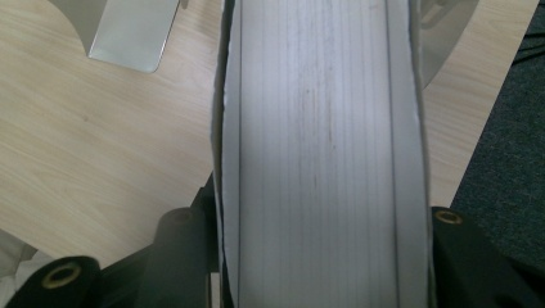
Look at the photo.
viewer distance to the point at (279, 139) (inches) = 2.6
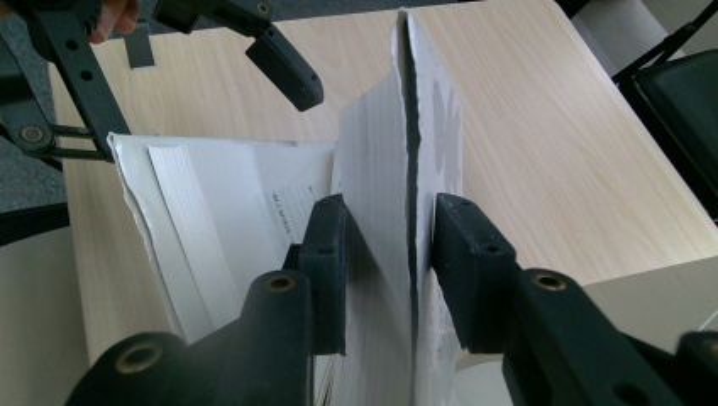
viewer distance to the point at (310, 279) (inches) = 2.9
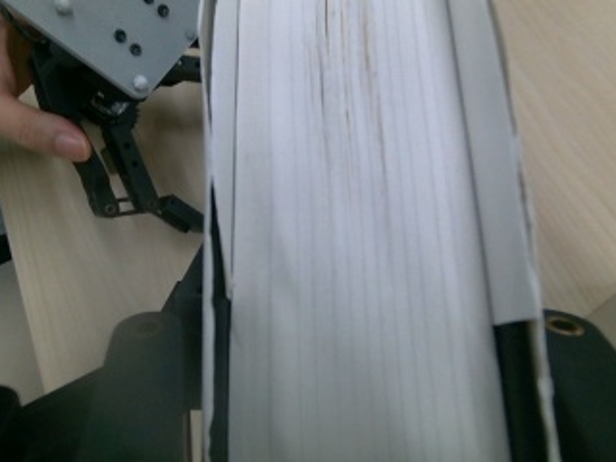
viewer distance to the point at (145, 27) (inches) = 6.7
